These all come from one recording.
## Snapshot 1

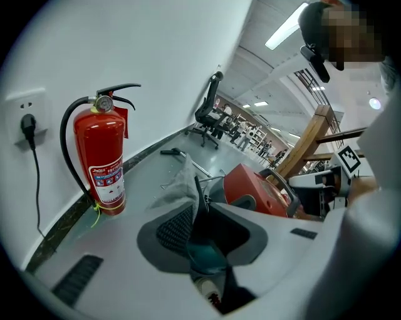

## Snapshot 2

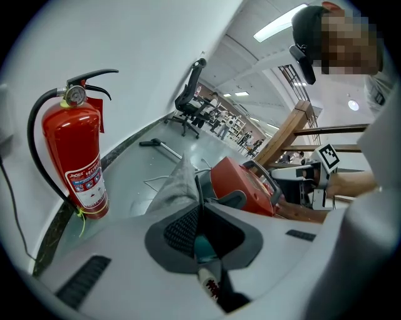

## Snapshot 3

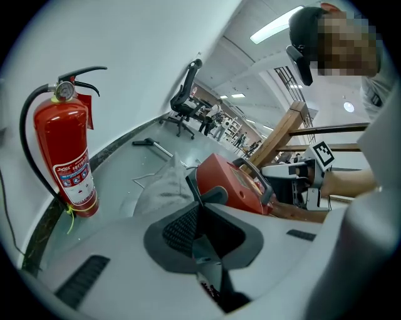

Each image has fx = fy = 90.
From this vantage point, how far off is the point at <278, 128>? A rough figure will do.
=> ~81 cm
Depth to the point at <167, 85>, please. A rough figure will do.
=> ~92 cm
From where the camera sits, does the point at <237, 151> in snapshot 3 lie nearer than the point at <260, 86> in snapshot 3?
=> no
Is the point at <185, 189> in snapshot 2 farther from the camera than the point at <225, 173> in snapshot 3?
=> no
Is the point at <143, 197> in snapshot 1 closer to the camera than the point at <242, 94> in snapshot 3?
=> yes
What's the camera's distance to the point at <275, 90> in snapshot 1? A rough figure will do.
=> ~241 cm
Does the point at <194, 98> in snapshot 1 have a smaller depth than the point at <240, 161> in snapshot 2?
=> yes
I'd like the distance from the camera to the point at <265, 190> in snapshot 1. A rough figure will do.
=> ~16 cm
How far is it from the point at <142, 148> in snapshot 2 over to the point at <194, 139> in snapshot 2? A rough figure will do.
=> ~98 cm
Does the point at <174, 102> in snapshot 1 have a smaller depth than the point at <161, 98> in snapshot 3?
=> yes
